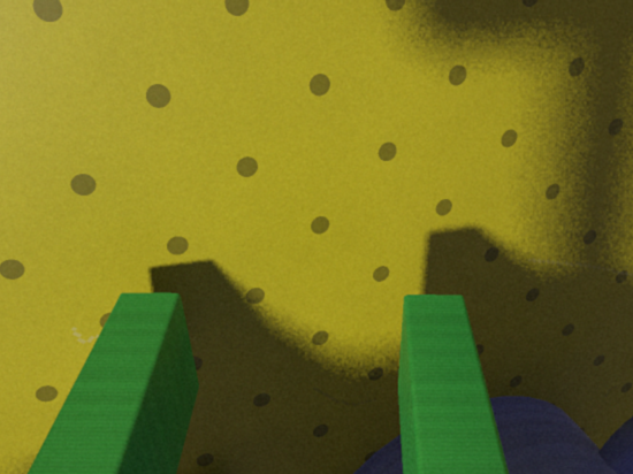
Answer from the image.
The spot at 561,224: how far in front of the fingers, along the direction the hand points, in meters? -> about 0.039 meters
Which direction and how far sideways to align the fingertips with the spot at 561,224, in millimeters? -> 53 millimeters to the right
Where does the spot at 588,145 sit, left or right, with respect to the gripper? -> right
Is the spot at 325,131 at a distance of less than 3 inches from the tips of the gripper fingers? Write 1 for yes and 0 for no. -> 1
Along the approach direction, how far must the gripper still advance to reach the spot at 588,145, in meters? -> about 0.042 meters
